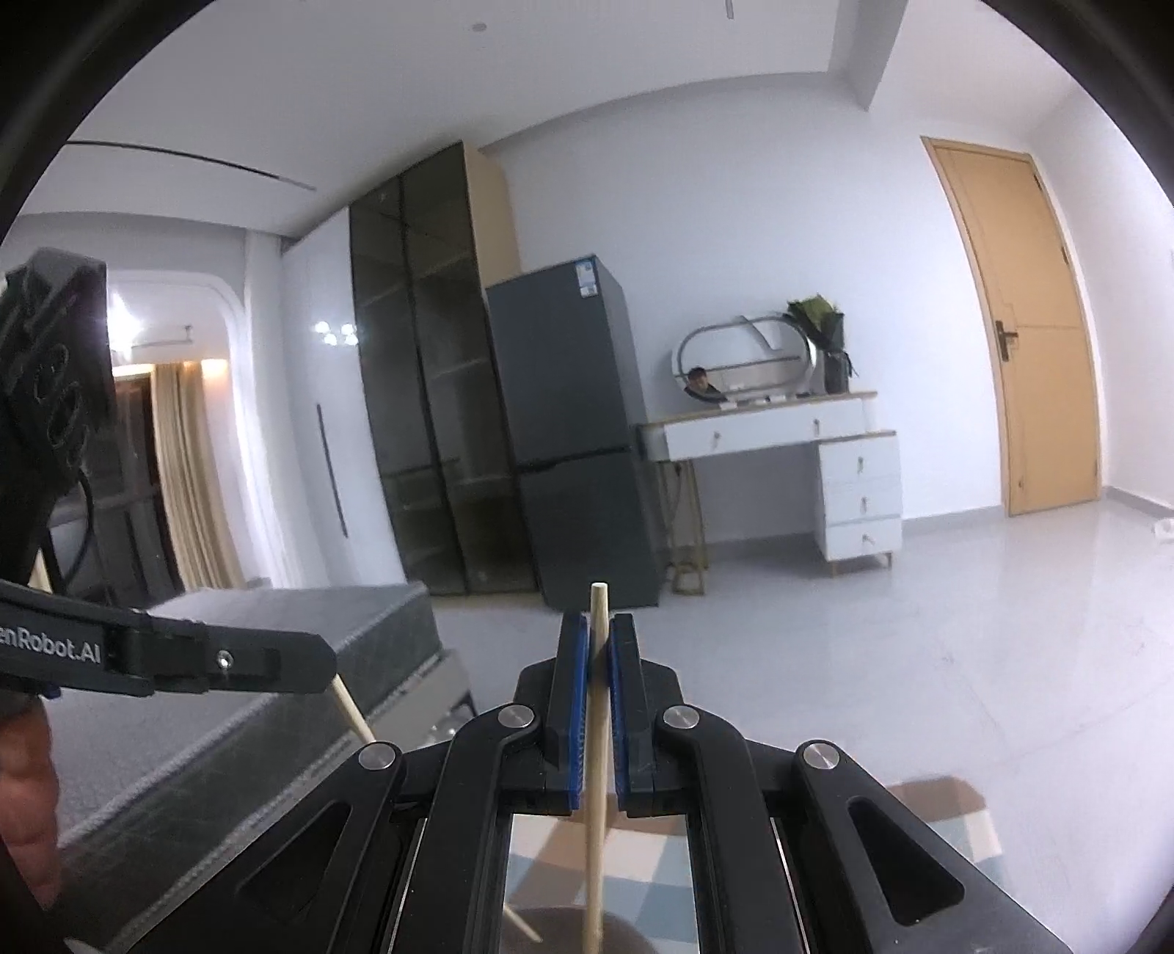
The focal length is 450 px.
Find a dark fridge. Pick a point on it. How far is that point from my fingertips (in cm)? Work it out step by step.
Where the fingertips would meet: pixel (602, 633), depth ≈ 12.9 cm
Dark fridge: pixel (564, 352), depth ≈ 163.6 cm
Forward = object depth − fingertip depth = 163.6 − 12.9 = 150.7 cm
Right of the fingertips ≈ -13.0 cm
Down from the fingertips ≈ -62.9 cm
Straight-line distance = √(forward² + right² + down²) = √(150.7² + (-13.0)² + (-62.9)²) = 163.8 cm
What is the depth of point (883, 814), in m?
0.05
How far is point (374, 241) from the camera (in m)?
1.85
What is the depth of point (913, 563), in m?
1.58
